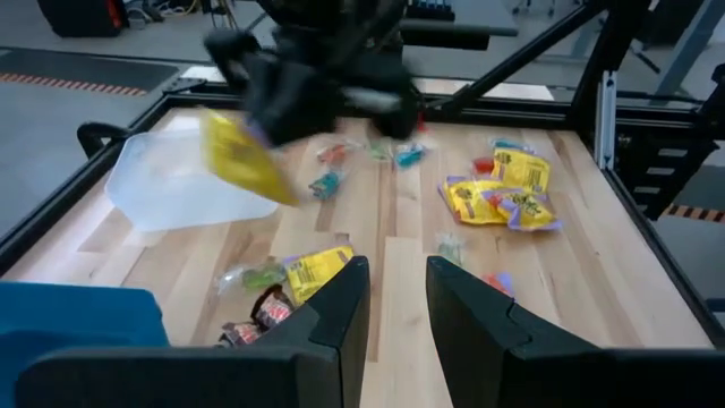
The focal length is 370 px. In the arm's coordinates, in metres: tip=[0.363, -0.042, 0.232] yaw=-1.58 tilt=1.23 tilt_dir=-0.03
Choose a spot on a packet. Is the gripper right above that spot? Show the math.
Packet: at (525, 207)
Where the gripper would land: below the picture
Error right in the picture ≈ 0.195 m
Error up in the picture ≈ 0.275 m
Picture right, in the arm's axes = (cos(yaw), sin(yaw)) = (cos(-1.58), sin(-1.58)) = (-0.009, -1.000)
Picture up, in the arm's axes = (-sin(yaw), cos(yaw)) = (1.000, -0.009)
Move = error right × picture right + error up × picture up = 0.195 × (-0.009, -1.000) + 0.275 × (1.000, -0.009) = (0.273, -0.197) m
New position = tip + move = (0.363, -0.042) + (0.273, -0.197) = (0.636, -0.239) m
Distance to move = √(0.273² + (-0.197)²) = 0.337 m
Lined up (within 0.02 m)? 0.337 ≥ 0.02, so no
